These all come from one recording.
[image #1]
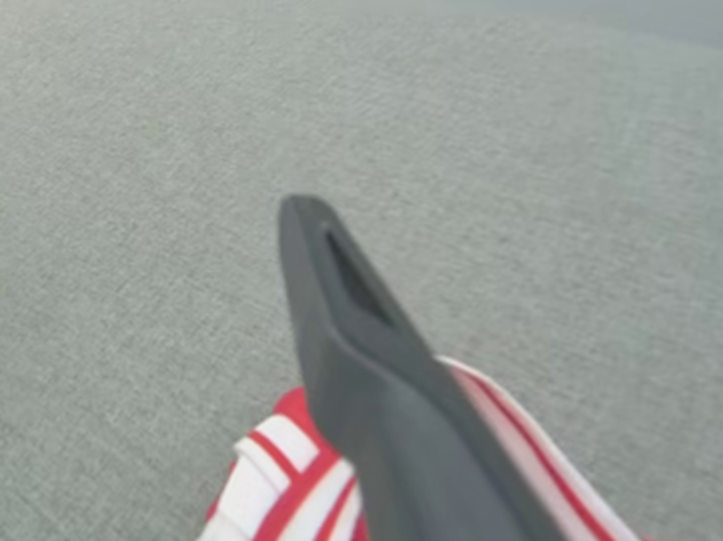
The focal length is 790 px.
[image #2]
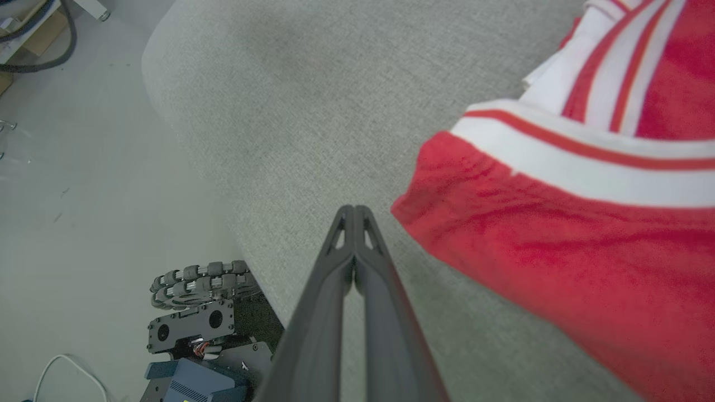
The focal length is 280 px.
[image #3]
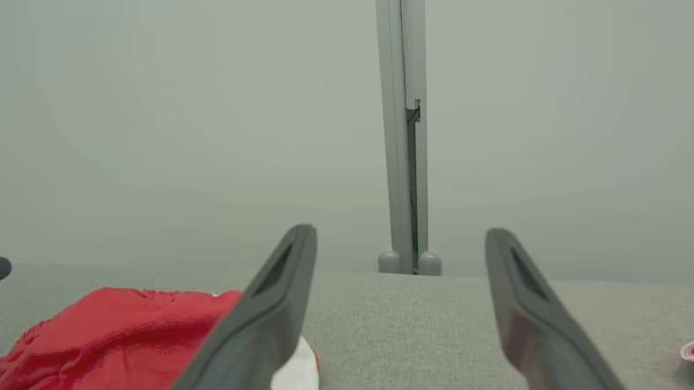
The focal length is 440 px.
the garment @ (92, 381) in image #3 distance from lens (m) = 0.208
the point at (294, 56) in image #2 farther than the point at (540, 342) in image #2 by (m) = 0.091
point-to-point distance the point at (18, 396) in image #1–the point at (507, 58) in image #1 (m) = 0.270
